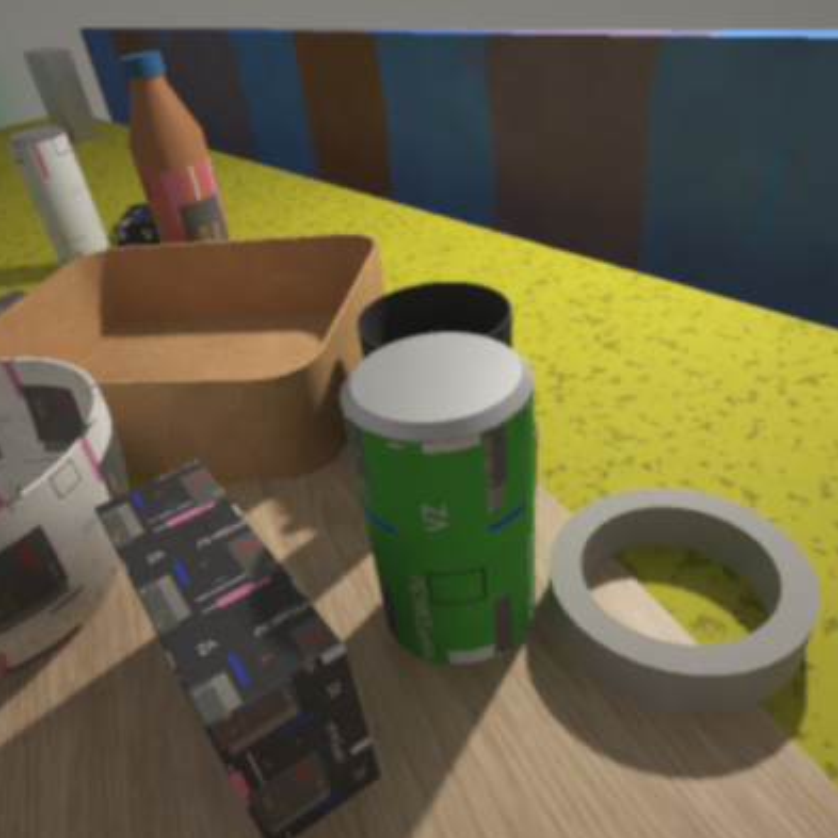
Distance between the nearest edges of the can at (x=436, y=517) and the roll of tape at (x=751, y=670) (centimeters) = 0.6cm
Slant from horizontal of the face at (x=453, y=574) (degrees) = 90°
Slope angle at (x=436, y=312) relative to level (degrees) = 88°
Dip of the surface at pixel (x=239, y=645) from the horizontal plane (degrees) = 0°
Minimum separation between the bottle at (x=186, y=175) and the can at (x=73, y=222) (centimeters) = 13.1cm
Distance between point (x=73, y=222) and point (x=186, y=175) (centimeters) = 19.8cm
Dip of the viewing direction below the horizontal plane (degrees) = 34°
